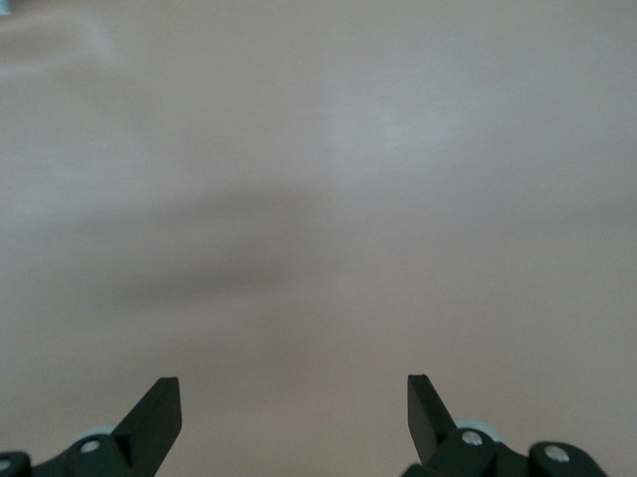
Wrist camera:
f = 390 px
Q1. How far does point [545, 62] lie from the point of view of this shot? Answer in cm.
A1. 53.0

